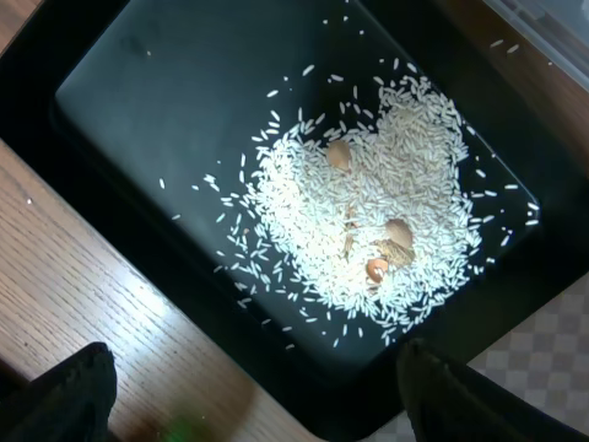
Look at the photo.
- Robot, how far up or down in your own frame do you need to shift to line up with the black tray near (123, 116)?
- up 2.6 cm
- How far must I push the gripper forward so the fingertips line up with the black tray?
- 16.1 cm
- Gripper needs to go left or right to reach the black tray?
- left
